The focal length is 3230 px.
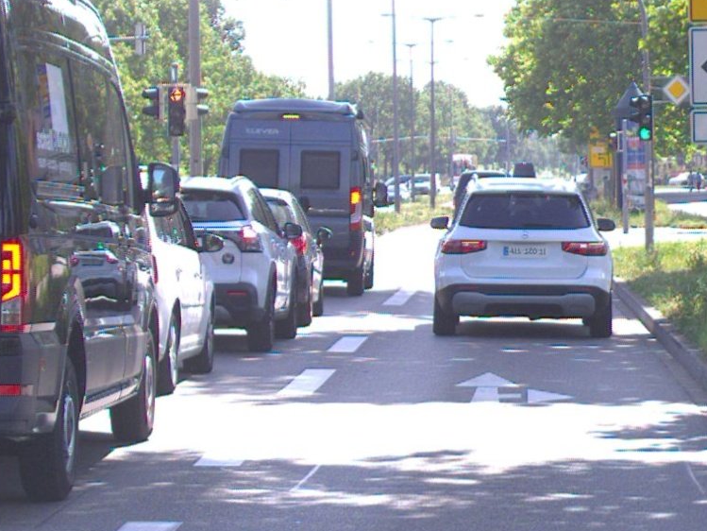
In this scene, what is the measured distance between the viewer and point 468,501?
1574 centimetres

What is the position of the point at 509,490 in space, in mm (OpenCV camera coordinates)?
(783, 1124, 16275)

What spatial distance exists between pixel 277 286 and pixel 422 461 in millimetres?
11133

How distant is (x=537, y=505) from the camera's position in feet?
51.0

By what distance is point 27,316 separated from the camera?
14.4 m

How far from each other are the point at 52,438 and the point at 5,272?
801 millimetres

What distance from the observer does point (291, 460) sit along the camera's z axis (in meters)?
17.9

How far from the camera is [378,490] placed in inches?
641

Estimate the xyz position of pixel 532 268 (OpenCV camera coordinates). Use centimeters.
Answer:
(177, 3, 3200)

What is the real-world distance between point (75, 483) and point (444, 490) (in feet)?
6.42

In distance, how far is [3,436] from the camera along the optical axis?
47.3 feet

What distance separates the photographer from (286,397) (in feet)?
75.1

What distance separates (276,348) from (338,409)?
25.2 feet

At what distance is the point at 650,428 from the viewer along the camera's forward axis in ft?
67.3

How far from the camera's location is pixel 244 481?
653 inches

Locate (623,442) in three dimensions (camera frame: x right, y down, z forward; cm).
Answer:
(160, 105, 1914)
